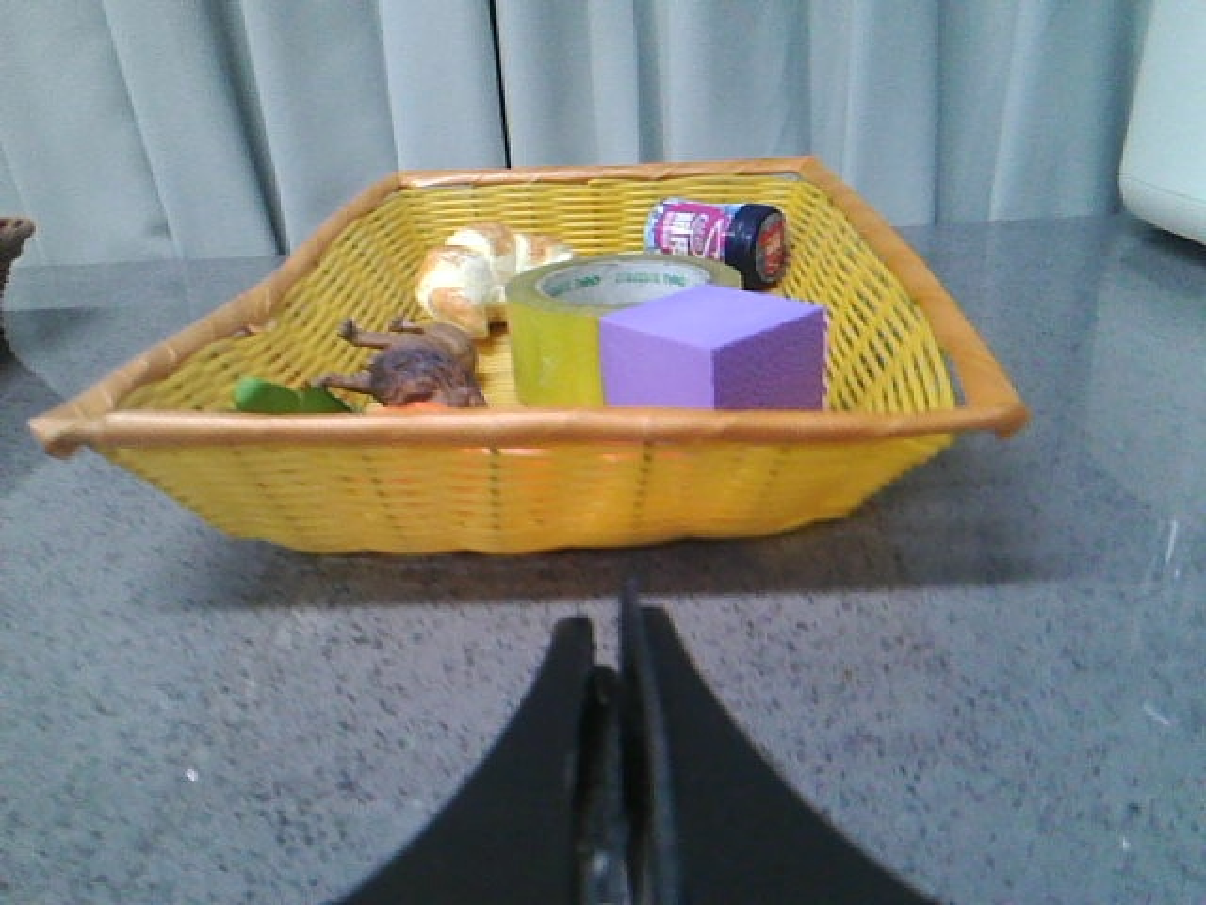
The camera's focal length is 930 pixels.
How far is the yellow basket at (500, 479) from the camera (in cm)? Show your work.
Real size ≈ 28.7 cm
Opposite edges: (112, 374), (984, 343)
Apparent size = √((984 − 112)² + (374 − 343)²) = 873 px
Depth = focal length × real size ÷ apparent size = 930 × 28.7 ÷ 873 = 30.6 cm
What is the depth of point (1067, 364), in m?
0.460
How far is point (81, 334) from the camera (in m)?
0.600
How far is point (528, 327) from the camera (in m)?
0.403
